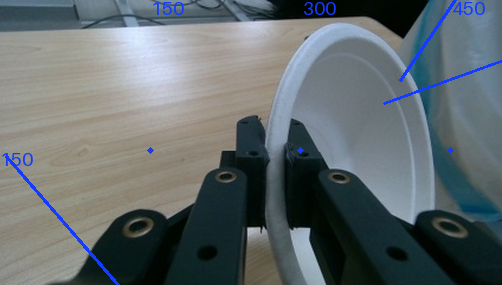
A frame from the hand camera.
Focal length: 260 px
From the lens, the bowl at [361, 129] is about 0.192 metres away.
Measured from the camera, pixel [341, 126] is 0.190 metres away.
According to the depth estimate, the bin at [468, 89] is 0.168 metres from the camera.
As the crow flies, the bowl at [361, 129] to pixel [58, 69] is 0.309 metres.
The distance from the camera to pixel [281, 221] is 0.090 metres.
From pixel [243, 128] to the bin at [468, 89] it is 0.160 metres.
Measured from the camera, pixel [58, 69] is 0.274 metres away.
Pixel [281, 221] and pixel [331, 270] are 0.026 metres apart.
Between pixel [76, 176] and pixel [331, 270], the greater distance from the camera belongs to pixel [76, 176].
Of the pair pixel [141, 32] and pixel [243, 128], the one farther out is pixel [141, 32].
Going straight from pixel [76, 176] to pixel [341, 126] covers 0.211 metres.
